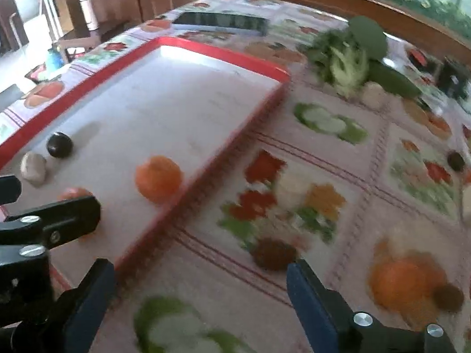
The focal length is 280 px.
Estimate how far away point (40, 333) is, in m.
0.063
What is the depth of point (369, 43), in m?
0.299
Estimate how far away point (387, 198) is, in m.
0.199
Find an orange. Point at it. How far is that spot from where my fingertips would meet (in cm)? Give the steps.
Where the fingertips would meet: at (200, 265), depth ≈ 12.9 cm
Orange: at (159, 179), depth ≈ 19.3 cm
Forward = object depth - fingertip depth = 19.3 - 12.9 = 6.4 cm
Right of the fingertips ≈ -2.8 cm
Down from the fingertips ≈ -4.4 cm
Distance = √(forward² + right² + down²) = √(6.4² + (-2.8)² + (-4.4)²) = 8.3 cm
